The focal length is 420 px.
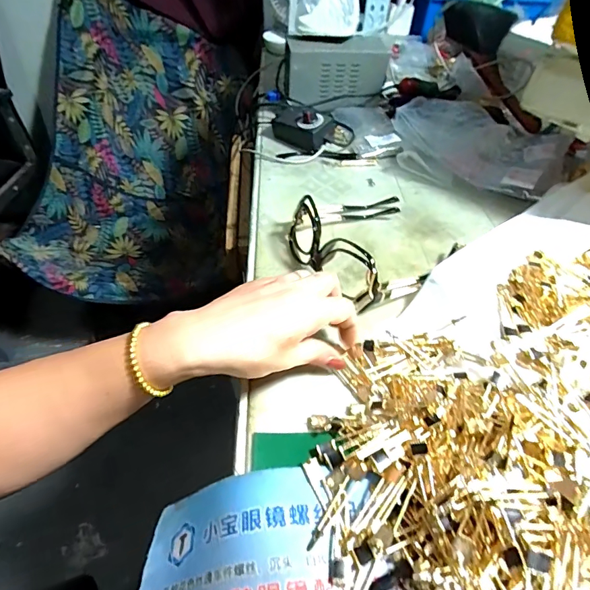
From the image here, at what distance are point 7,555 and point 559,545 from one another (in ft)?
3.725

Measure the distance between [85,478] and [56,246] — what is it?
0.589m

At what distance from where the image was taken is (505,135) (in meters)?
0.667

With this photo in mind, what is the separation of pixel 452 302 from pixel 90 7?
1155 mm

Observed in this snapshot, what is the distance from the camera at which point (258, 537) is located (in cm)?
26.4

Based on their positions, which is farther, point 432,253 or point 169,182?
point 169,182

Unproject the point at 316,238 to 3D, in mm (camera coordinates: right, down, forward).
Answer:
(23, -58, 432)

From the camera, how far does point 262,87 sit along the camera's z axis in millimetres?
828

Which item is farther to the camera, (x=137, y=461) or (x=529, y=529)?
(x=137, y=461)

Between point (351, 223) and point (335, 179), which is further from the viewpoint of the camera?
point (335, 179)

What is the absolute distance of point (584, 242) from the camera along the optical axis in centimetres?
43.0

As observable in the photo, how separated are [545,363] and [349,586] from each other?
0.717 ft

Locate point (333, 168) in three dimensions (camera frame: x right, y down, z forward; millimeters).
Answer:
(55, -180, 594)

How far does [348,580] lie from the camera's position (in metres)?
0.250

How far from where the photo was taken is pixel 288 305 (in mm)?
306

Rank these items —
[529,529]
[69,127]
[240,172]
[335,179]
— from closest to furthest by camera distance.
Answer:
[529,529] → [335,179] → [240,172] → [69,127]

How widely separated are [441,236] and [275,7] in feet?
2.387

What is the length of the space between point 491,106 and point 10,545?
4.404 feet

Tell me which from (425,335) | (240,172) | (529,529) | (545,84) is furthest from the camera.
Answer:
(240,172)

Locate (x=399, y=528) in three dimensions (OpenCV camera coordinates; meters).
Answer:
(0.066, 0.147, 0.263)

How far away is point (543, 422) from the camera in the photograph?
284 millimetres

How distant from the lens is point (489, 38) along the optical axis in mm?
739

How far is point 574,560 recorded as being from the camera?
0.227m
